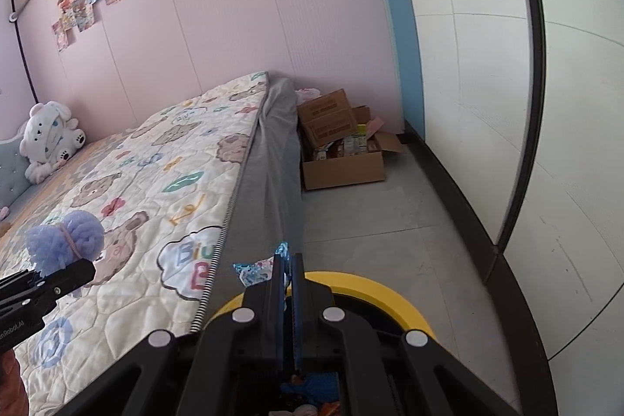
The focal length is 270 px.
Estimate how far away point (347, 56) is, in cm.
138.1
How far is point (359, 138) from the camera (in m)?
1.505
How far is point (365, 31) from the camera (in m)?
1.281
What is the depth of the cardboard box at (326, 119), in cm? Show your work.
True span: about 25.0 cm
Edge pixels: (318, 97), (335, 140)
Span in pixels = sqrt((335 - 318)^2 + (140 - 97)^2) = 46 px
Distance = focal length * true span / span in pixels = 270 * 25.0 / 46 = 146.7 cm
